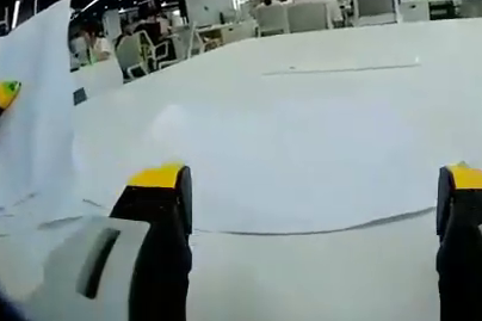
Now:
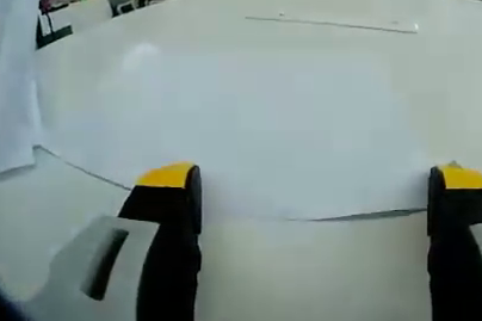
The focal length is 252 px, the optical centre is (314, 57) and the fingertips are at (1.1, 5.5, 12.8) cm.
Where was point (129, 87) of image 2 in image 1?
[156, 146]
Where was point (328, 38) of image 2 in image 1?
[337, 83]
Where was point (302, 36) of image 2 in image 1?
[312, 84]
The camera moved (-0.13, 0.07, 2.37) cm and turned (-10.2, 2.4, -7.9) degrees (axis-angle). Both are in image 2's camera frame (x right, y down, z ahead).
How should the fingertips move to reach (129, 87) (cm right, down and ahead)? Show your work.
Match in image 1: (156, 146)
Lens distortion: too large to triangulate
Depth ≈ 20.1 cm
Right of the camera ≈ -18.4 cm
Down from the camera ≈ 3.0 cm
Offset = (right, down, depth) - fingertips = (-18.4, 3.0, 20.1) - (1.1, 5.5, 12.8) = (-19.5, -2.5, 7.3) cm
Would closing now pinch that exact spot? no
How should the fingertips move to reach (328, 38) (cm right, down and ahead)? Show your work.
Match in image 1: (337, 83)
Lens distortion: small
Without the rotation = (337, 83) rotated by (10.2, -2.4, 7.9) degrees = (326, 40)
Parallax in x = 326 - 328 = -2 px, too small to triangulate
Depth ≈ 33.4 cm
Right of the camera = (x - centre x) · depth / focal length = (328 - 314) · 33.4 / 252 = 1.9 cm
Down from the camera = (y - centre y) · depth / focal length = (38 - 57) · 33.4 / 252 = -2.5 cm
Offset = (right, down, depth) - fingertips = (1.9, -2.5, 33.4) - (1.1, 5.5, 12.8) = (0.8, -8.0, 20.6) cm
Would closing now pinch that exact spot? no
